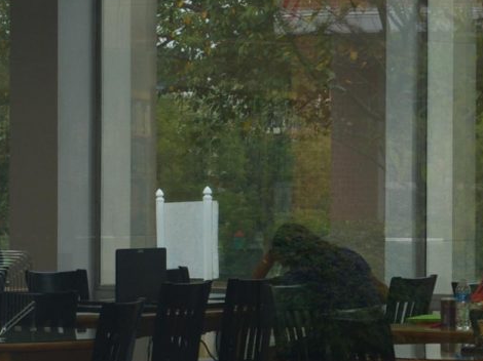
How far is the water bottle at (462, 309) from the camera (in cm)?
850.7
